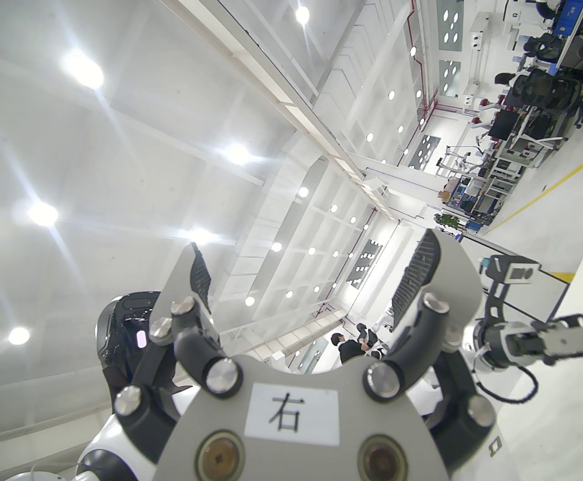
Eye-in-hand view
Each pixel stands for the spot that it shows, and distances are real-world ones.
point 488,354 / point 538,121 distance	5.30m
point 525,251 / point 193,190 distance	5.29m
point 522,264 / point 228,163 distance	4.69m
